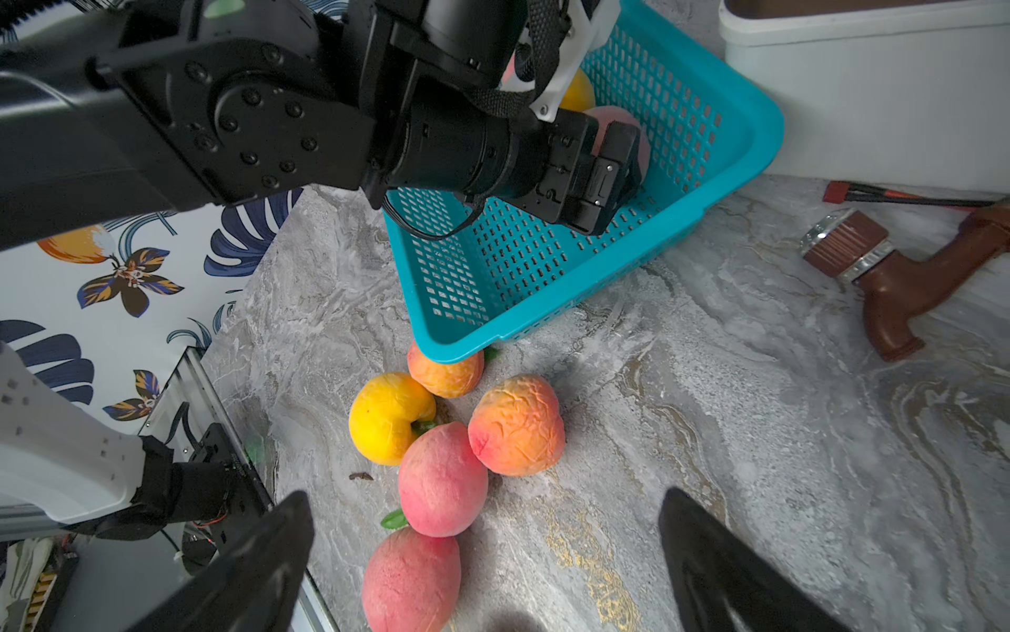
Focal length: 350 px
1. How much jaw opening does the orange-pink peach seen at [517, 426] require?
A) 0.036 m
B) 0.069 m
B
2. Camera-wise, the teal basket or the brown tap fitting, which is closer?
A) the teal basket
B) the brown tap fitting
B
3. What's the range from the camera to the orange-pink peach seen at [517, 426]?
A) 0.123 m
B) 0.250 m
B
